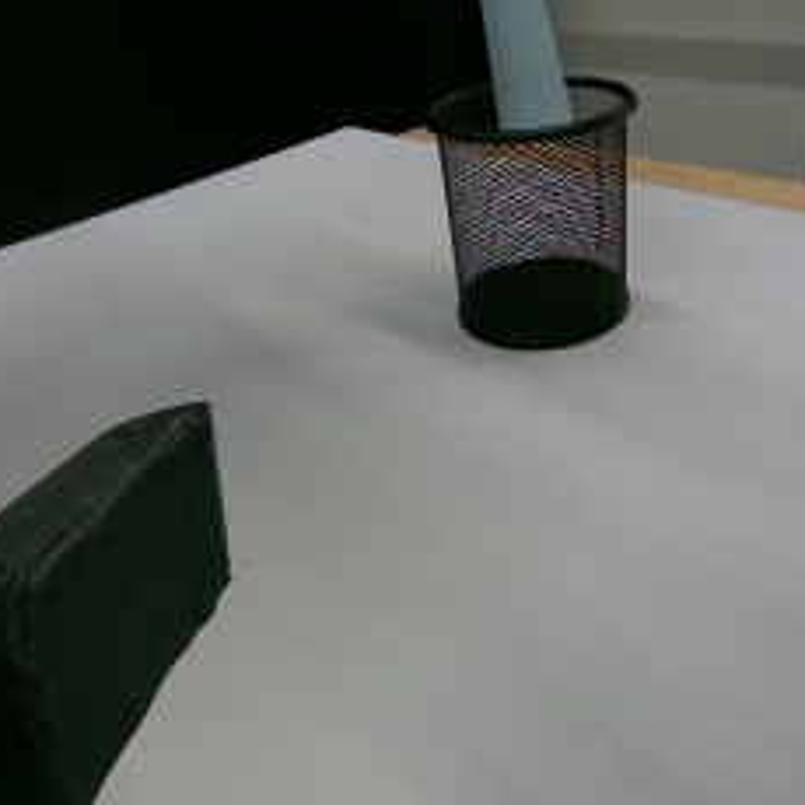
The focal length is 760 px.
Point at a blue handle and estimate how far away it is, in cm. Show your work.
Pixel: (523, 43)
Edge pixels: (487, 51), (556, 39)
Apparent size = √((556 − 487)² + (51 − 39)²) = 70 px
Physical size ≈ 2.9 cm
Depth = focal length × physical size / apparent size = 760 × 2.9 / 70 = 31.5 cm
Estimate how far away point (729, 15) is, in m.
1.41
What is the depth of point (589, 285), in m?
0.33
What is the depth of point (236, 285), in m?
0.43
